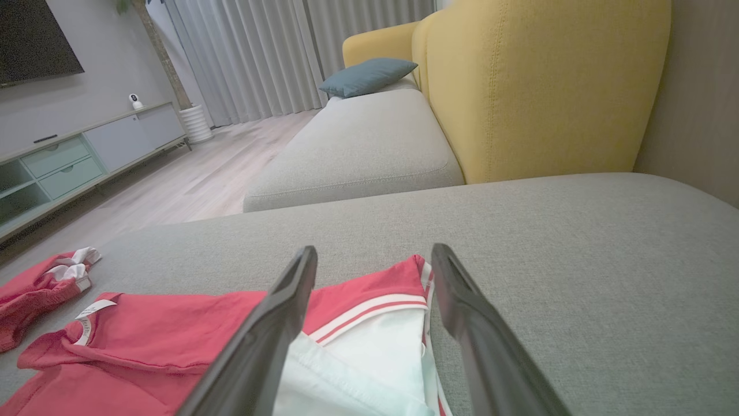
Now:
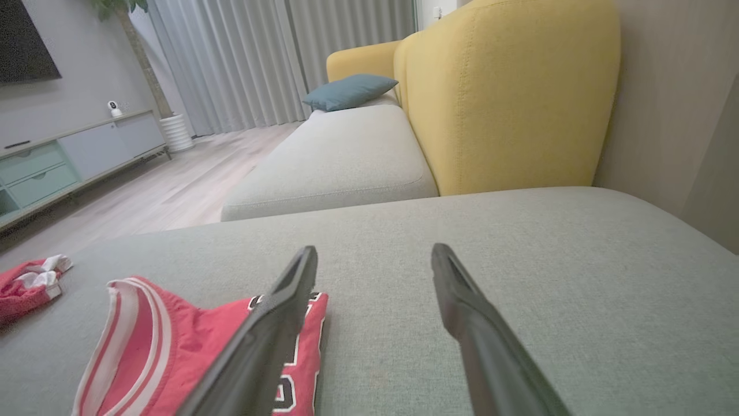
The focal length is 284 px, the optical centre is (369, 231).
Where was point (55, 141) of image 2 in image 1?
[81, 134]
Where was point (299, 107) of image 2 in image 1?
[315, 95]
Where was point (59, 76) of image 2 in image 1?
[81, 70]
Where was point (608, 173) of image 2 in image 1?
[652, 157]
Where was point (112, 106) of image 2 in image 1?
[133, 99]
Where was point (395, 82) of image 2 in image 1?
[414, 65]
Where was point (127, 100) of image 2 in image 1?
[147, 92]
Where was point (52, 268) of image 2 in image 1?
[81, 260]
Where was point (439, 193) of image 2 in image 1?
[465, 180]
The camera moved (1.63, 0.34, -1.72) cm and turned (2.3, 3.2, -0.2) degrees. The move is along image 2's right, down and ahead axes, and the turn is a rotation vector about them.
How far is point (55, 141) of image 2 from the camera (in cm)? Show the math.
In image 1: (81, 134)
Lens distortion: too large to triangulate
Depth by eye ≈ 182.8 cm
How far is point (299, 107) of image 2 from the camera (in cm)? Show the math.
In image 1: (315, 95)
Lens distortion: small
Without the rotation = (315, 95) rotated by (-2.3, -3.2, 0.2) degrees = (300, 107)
Shift in x = 300 − 299 = 1 px, too small to triangulate
Depth by eye ≈ 363.6 cm
